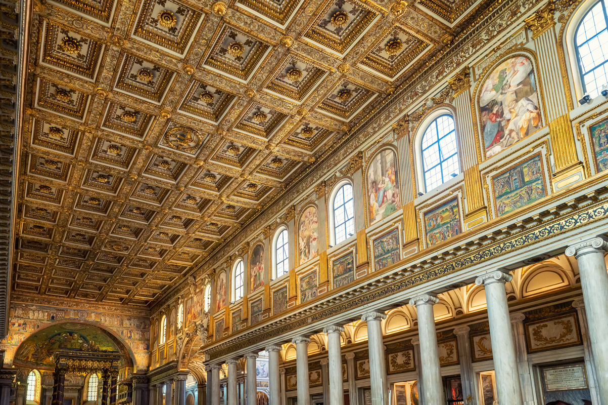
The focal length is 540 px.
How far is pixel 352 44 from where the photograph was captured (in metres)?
14.9

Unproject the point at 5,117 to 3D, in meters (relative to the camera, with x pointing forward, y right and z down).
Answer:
(11.30, -6.24, -1.78)

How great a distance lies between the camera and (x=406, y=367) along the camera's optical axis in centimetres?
1991

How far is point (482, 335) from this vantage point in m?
17.2

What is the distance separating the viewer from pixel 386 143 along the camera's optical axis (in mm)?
17375

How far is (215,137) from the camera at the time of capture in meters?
19.2

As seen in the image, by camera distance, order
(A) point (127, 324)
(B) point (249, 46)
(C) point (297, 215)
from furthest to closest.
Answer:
(A) point (127, 324)
(C) point (297, 215)
(B) point (249, 46)

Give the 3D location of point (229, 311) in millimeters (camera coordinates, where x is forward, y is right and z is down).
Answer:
(26719, -3676, 5363)

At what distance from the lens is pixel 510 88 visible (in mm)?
13219

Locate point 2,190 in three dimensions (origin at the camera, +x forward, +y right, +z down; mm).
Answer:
(14500, -8087, -332)

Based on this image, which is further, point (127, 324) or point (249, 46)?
point (127, 324)

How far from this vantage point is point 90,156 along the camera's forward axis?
20281 mm

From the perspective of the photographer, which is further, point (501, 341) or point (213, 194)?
point (213, 194)

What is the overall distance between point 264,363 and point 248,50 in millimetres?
26672

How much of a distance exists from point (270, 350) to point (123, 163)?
31.3ft

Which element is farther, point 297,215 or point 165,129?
point 297,215

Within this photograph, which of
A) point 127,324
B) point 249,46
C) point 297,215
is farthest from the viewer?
point 127,324

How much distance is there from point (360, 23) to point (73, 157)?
474 inches

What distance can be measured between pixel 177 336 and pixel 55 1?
80.6ft

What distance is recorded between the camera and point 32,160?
20.6 meters

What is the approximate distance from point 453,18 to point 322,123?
5.90m

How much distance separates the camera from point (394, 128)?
1697 centimetres

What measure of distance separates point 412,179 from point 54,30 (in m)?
10.6
